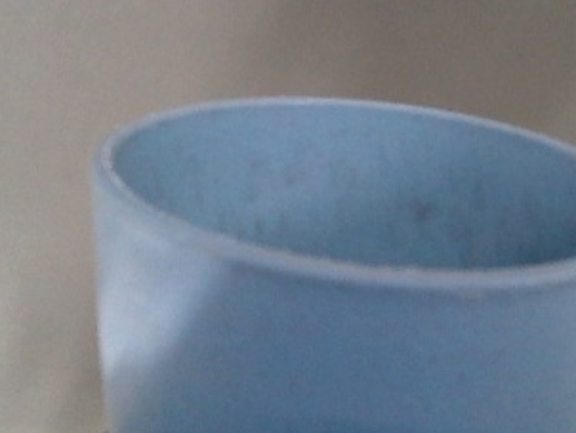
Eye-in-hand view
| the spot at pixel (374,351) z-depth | 0.078m |
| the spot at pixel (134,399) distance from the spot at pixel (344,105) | 0.070m |
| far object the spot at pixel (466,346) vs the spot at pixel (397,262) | The spot at pixel (397,262) |
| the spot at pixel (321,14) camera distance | 0.532m |
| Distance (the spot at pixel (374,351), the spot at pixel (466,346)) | 0.010m |
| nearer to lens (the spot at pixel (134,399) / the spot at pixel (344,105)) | The spot at pixel (134,399) |
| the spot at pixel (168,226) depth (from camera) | 0.084m |
